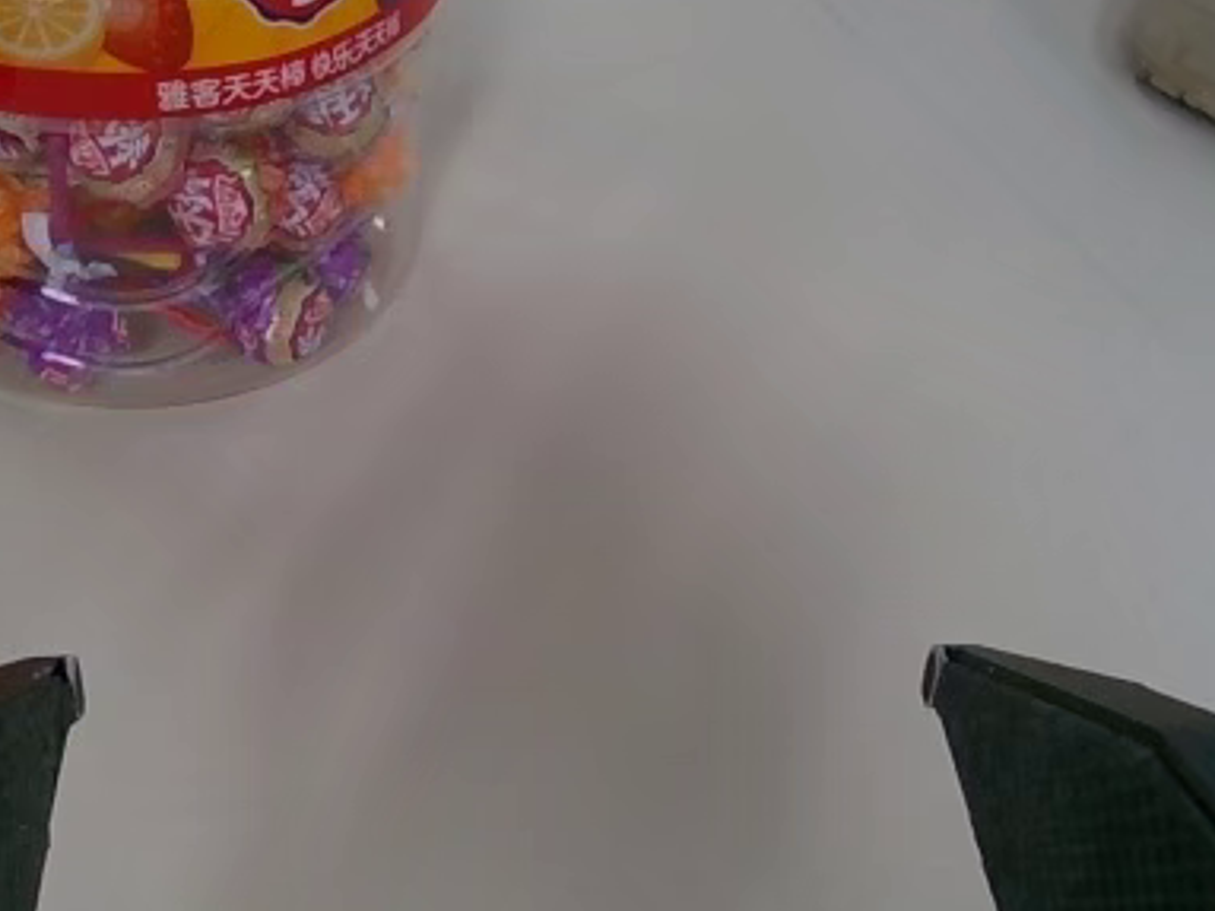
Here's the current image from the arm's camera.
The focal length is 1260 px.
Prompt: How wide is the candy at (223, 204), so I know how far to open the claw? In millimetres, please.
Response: Approx. 17 mm.

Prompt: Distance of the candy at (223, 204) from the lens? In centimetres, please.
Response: Approx. 21.1 cm.

